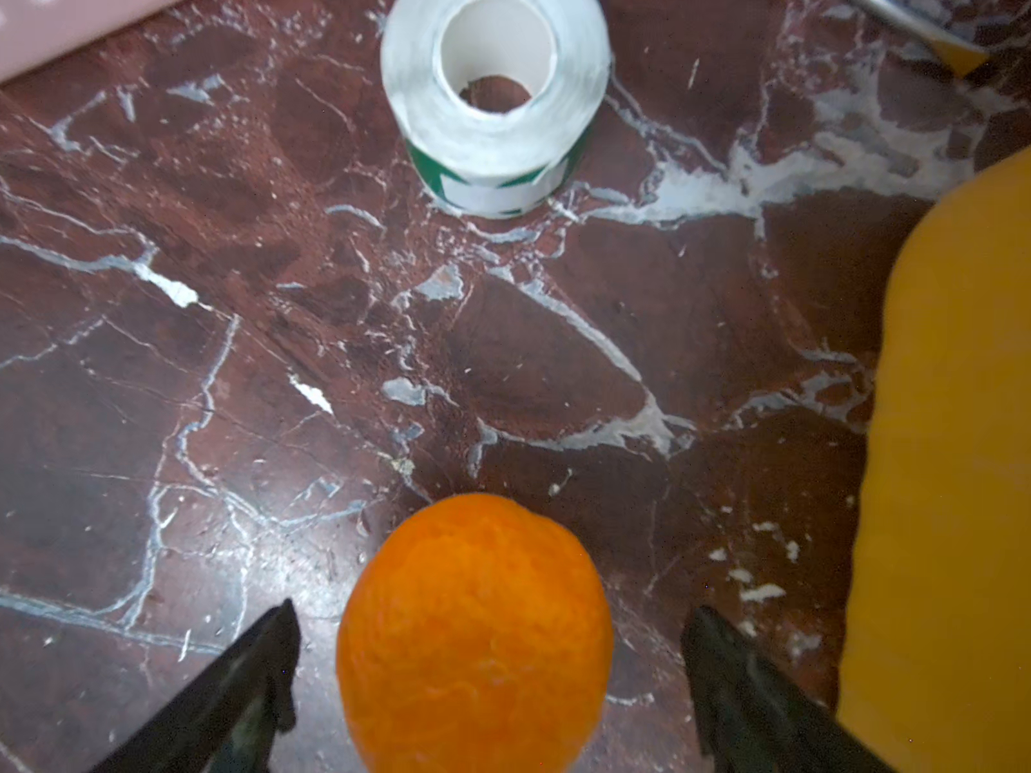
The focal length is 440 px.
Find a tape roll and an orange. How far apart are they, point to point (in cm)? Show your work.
Tape roll: pixel (492, 162), depth: about 10.3 cm
Orange: pixel (475, 642), depth: about 8.8 cm
Gap in the image plane: about 9.8 cm
Depth gap = 10.3 - 8.8 = 1.5 cm
Straight-line distance = sqrt(gap in the image plane^2 + depth gap^2) = sqrt(9.8^2 + 1.5^2) = 9.9 cm
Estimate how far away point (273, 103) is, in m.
0.131
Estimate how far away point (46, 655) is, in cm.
13.0
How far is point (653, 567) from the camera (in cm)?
12.8
